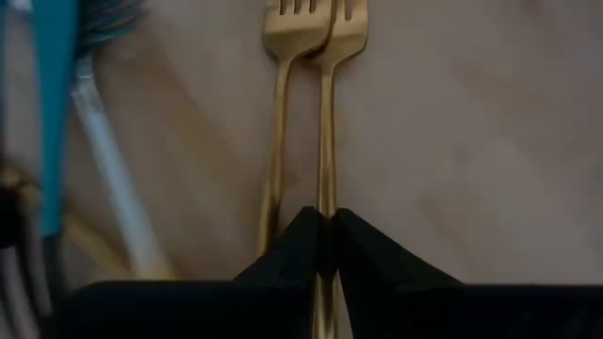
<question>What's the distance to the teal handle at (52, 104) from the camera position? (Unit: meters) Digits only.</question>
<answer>0.105</answer>
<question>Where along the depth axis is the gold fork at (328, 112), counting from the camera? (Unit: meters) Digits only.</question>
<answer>0.112</answer>
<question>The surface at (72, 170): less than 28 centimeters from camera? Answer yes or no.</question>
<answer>yes</answer>
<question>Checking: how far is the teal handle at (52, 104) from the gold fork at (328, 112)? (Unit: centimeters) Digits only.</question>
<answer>9.7</answer>
